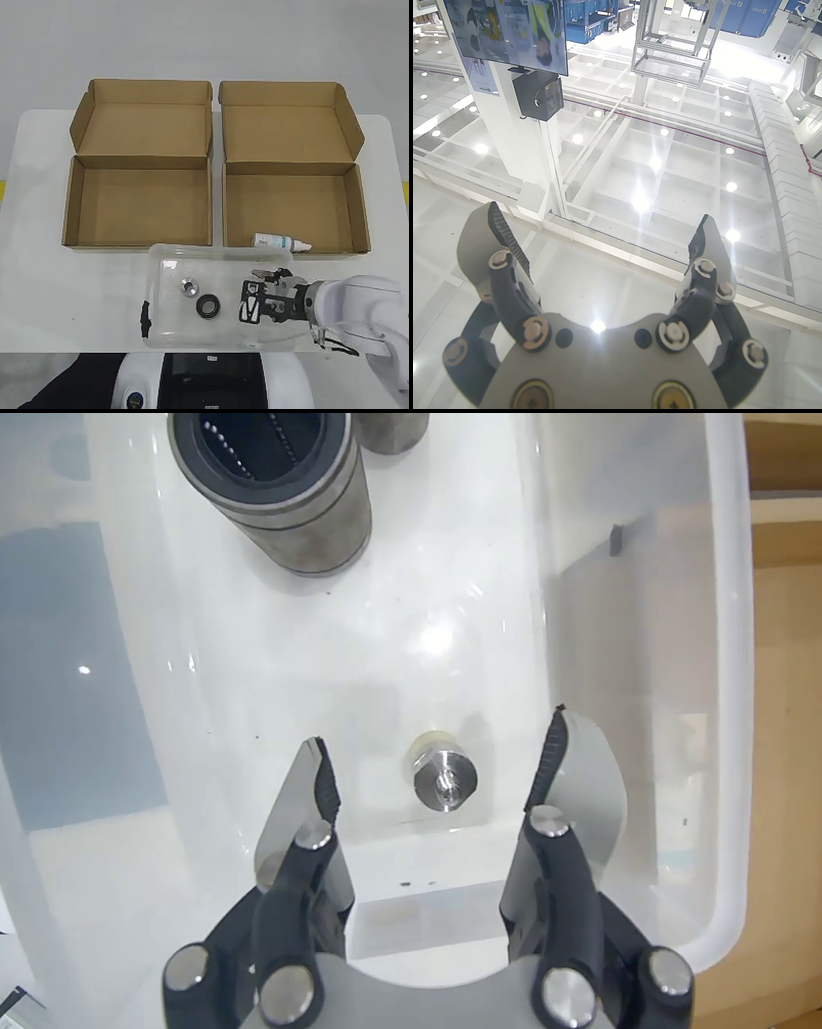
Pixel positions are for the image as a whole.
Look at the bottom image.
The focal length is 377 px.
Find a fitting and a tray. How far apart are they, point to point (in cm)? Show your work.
Fitting: at (443, 779), depth ≈ 14.5 cm
Tray: at (630, 574), depth ≈ 12.2 cm
Offset across the image ≈ 9.4 cm
Depth offset = 14.5 − 12.2 = 2.3 cm
Straight-line distance = √(offset across the image² + depth offset²) = √(9.4² + 2.3²) = 9.7 cm
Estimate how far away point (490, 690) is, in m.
0.18
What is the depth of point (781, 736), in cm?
20.1
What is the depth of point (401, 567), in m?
0.17
